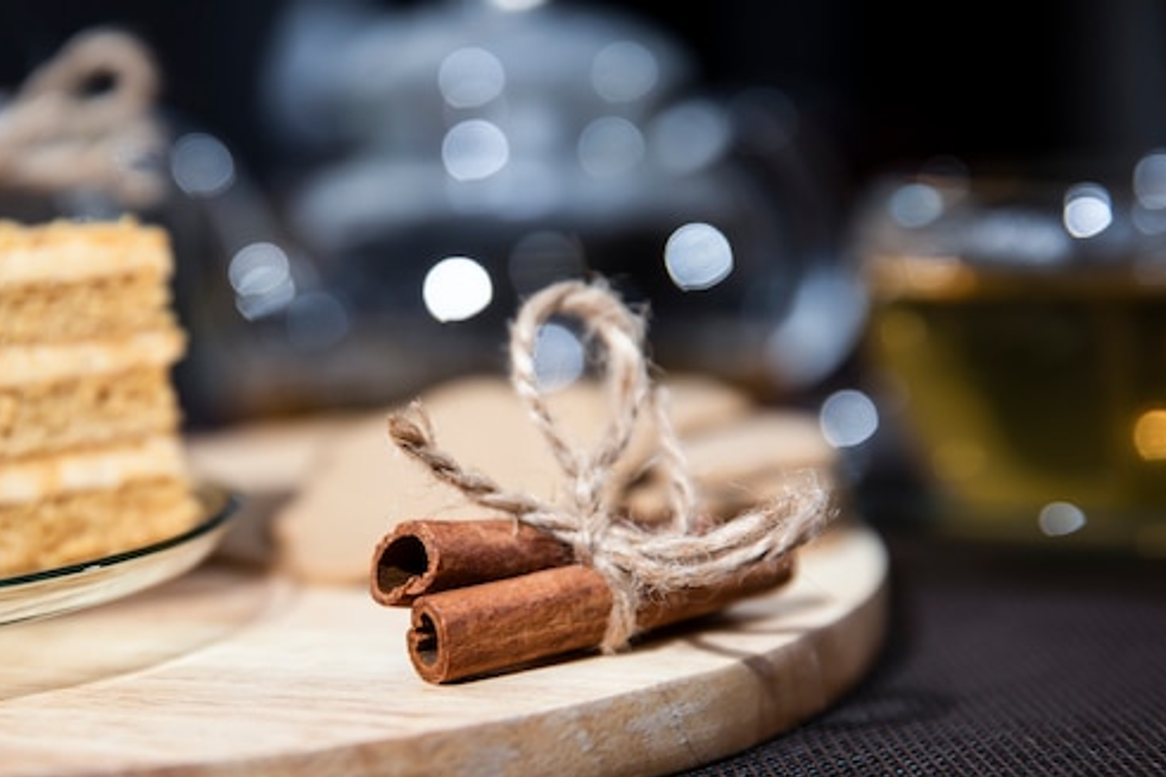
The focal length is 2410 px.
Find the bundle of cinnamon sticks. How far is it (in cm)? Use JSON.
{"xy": [518, 597], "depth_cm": 37.3}
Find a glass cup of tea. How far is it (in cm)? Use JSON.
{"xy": [1036, 352], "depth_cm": 49.7}
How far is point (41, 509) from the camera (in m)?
0.419
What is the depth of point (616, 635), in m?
0.379
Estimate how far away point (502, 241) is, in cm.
61.5
